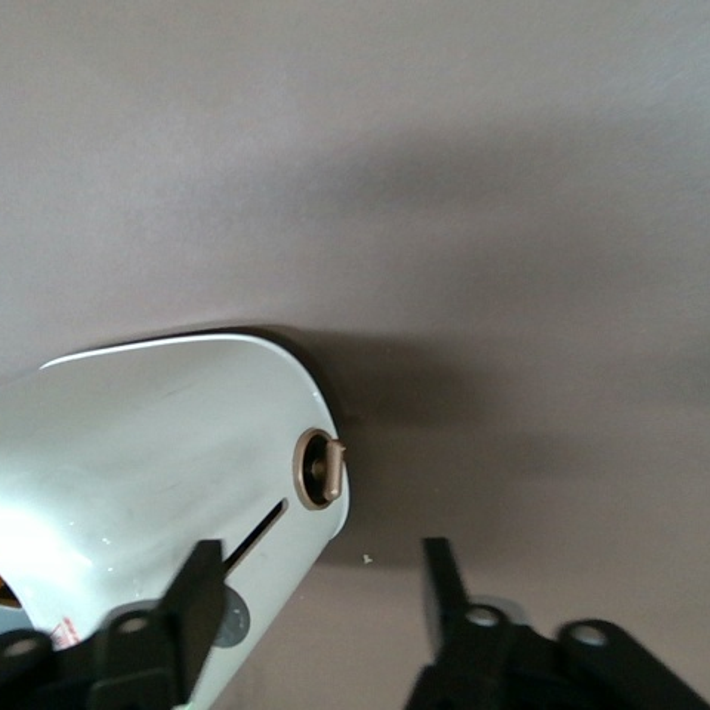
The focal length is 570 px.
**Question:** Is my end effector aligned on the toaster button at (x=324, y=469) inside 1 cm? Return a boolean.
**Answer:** false

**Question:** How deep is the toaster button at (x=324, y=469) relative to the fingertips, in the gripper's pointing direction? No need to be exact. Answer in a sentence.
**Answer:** Measured along the approach axis, the fingertips are short of the toaster button at (x=324, y=469) by 13 cm.

